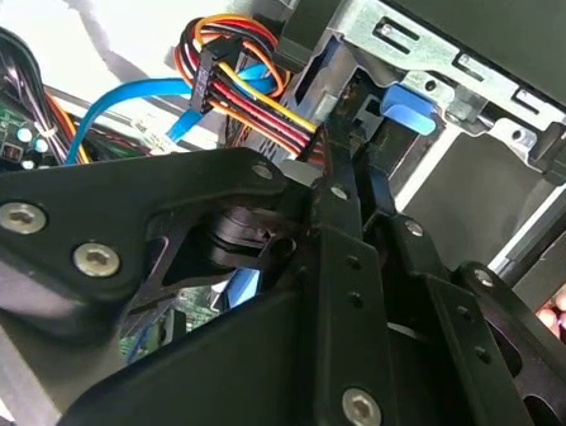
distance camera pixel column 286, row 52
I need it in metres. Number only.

0.124

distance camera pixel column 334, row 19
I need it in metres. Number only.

0.122

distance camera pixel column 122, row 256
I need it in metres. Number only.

0.077

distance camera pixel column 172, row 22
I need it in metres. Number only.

0.279

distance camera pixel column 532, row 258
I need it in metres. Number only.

0.169

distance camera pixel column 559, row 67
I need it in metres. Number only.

0.128

